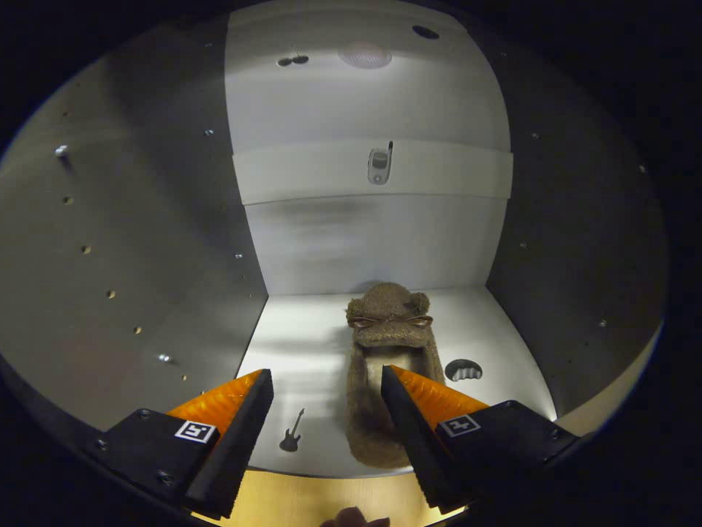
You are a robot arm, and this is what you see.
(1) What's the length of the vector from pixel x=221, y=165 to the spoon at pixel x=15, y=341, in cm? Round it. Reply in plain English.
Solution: I can't tell, because I don't see any spoon.
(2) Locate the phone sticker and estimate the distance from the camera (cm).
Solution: x=379, y=165, 25 cm
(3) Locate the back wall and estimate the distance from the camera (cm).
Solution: x=371, y=241, 31 cm
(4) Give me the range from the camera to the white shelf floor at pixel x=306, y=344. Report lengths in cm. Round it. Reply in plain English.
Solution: Close to 26 cm.
